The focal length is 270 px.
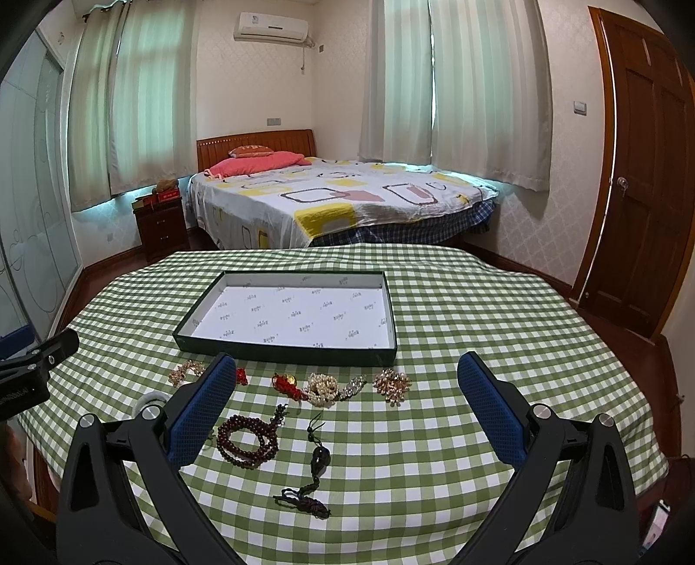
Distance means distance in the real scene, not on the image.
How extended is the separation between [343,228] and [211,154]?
2.135 m

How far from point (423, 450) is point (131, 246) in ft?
9.339

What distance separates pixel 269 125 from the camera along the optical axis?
2.505m

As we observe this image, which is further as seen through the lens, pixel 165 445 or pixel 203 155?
pixel 203 155

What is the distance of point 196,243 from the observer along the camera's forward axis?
7.034ft

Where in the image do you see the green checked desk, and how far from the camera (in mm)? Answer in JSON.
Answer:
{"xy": [456, 313], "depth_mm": 444}

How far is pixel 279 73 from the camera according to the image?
2275mm

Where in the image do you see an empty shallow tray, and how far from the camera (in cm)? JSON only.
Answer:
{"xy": [287, 350], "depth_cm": 33.5}

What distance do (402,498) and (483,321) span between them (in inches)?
12.91

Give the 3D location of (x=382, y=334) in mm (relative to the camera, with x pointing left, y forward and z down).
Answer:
(-54, 401, 83)

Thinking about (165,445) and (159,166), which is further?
(159,166)

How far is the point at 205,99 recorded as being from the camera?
6.325 ft

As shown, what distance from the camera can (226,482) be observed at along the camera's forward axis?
0.192 metres

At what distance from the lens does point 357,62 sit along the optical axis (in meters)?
1.973

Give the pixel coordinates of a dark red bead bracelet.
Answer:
(248, 441)

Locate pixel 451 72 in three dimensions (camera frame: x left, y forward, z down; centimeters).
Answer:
(-72.1, 134.6, -144.5)

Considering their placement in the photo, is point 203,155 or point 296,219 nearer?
point 296,219

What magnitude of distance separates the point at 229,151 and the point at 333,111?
117.3cm

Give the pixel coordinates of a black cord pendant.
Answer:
(319,459)

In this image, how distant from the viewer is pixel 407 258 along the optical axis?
0.691 m

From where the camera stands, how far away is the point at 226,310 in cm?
45.4
